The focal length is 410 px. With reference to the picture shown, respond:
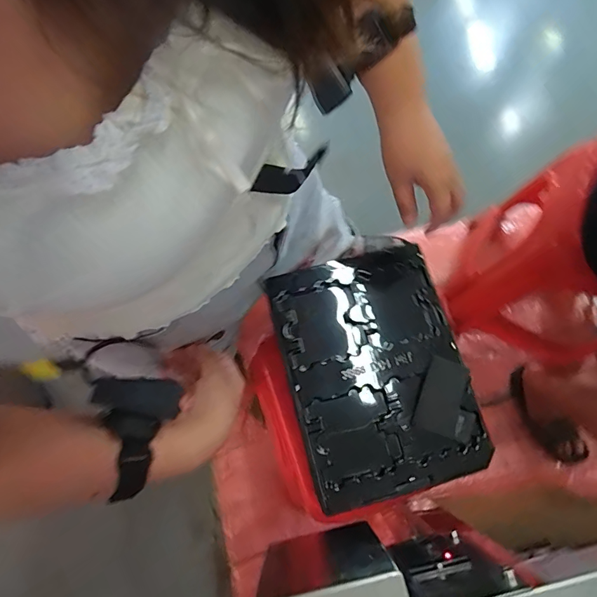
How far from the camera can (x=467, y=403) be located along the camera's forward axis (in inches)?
19.91

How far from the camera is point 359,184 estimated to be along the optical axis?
1.105m

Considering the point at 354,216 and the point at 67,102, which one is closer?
the point at 67,102

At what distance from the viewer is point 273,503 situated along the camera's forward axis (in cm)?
103.8

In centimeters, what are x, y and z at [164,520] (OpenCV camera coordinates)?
(-35.4, 58.5, 108.3)

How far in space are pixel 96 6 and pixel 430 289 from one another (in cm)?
47.7

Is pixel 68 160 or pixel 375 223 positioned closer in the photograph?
pixel 68 160

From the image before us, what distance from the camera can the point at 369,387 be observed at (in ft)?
1.700

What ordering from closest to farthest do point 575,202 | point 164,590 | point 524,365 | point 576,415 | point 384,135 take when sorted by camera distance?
1. point 384,135
2. point 575,202
3. point 576,415
4. point 164,590
5. point 524,365

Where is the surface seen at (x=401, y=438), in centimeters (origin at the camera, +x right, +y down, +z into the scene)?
(12.5, 17.1, 50.1)

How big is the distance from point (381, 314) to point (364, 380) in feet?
0.293

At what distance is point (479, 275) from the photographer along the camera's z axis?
1037 millimetres

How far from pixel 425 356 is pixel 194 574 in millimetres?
899

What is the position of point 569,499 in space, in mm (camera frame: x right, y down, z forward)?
(597, 443, 906)

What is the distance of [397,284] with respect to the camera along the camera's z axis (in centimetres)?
55.2

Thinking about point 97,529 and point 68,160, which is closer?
point 68,160

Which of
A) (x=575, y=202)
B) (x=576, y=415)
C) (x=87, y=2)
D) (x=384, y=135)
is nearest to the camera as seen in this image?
(x=87, y=2)

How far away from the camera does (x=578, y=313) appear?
3.967 feet

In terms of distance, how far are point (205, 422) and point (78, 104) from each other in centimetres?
30.4

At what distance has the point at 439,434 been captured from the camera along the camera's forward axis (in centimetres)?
49.9

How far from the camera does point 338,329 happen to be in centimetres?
53.8

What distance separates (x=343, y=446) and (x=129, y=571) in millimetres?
889

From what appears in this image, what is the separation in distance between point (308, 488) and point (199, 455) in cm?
28.9
